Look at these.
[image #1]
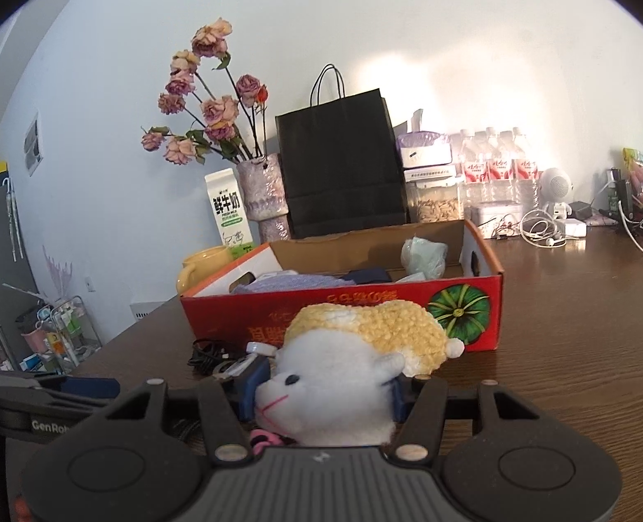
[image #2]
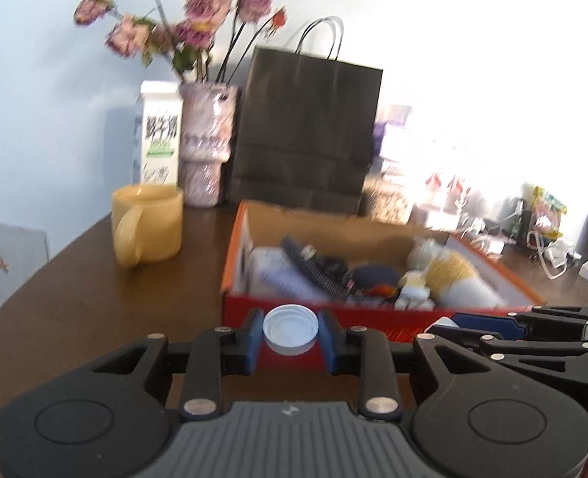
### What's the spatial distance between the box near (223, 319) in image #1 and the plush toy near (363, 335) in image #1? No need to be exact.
22 cm

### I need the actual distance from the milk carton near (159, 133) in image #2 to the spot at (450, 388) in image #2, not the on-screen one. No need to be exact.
54 cm

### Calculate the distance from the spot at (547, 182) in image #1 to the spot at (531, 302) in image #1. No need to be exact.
42 cm

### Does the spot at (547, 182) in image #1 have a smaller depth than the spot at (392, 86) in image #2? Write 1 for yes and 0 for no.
1

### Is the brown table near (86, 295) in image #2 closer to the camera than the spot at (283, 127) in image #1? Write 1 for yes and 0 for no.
1

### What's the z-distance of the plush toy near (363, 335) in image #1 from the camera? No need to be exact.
13 cm

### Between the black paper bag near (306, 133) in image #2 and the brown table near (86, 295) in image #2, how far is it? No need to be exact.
45 cm

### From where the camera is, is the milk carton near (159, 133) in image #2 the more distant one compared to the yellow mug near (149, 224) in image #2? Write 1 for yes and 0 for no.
1

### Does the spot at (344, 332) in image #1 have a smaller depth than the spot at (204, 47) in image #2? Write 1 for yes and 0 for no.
1

